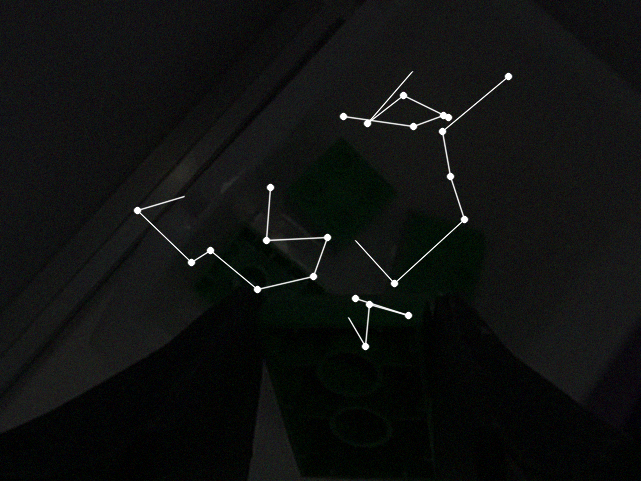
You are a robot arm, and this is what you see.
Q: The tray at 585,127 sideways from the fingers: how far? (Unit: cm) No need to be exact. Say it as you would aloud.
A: right: nine centimetres
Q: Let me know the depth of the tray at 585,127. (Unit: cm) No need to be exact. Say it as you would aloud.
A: twenty-seven centimetres
